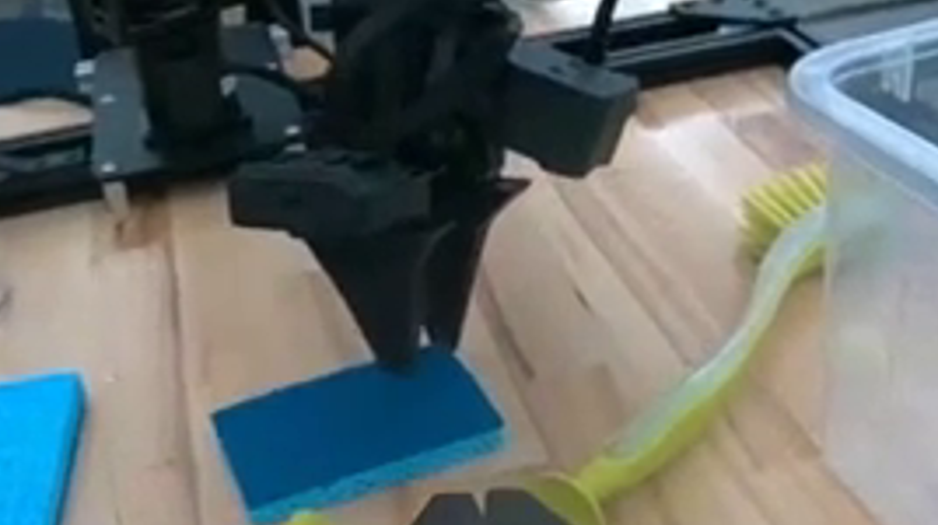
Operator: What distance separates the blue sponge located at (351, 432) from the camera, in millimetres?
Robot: 449 millimetres.
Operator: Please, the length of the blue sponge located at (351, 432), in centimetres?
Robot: 10.5 centimetres.
